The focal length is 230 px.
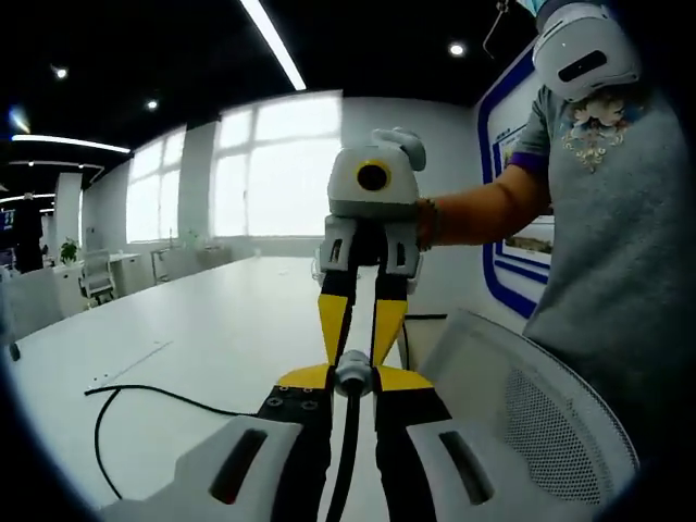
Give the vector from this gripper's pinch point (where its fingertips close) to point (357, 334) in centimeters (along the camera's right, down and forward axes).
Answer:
(1.2, 13.3, 48.5)

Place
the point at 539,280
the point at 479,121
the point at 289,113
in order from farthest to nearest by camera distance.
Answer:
the point at 289,113, the point at 479,121, the point at 539,280

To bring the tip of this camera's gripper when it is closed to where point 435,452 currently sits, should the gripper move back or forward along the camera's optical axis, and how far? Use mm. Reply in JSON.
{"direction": "back", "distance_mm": 70}

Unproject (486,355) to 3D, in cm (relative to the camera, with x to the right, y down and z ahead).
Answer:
(18.4, 12.5, 25.7)

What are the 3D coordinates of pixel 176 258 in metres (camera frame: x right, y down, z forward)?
(-1.320, -0.038, 1.373)

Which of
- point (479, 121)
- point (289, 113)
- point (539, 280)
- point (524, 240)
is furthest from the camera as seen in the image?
point (289, 113)

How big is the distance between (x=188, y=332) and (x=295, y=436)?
668 millimetres

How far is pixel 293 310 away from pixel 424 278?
202.4 cm

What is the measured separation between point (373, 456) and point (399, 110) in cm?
295.6

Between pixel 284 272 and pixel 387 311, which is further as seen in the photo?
pixel 284 272

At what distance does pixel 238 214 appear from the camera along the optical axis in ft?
8.981

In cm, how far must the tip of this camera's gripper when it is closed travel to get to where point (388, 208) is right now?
13.3

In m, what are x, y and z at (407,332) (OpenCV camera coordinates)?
(0.587, 0.727, 2.306)

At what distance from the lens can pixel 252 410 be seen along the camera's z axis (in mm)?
292

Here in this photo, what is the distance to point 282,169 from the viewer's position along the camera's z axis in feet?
8.453

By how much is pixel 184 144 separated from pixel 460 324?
13.972 feet

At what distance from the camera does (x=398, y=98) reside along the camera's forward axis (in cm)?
223.5

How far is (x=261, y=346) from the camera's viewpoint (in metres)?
0.507

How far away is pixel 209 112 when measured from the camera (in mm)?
2458

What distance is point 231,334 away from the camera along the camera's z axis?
1.807ft

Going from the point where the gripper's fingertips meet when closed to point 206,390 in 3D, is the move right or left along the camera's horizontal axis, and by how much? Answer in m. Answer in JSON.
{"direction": "left", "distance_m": 0.270}

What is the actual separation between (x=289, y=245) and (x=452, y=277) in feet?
6.366

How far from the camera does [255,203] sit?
2.685m

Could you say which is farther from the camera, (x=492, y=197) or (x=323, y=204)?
(x=323, y=204)

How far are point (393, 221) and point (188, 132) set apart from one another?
13.814 feet

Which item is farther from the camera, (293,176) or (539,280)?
(293,176)

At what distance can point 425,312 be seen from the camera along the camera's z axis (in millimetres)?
2569
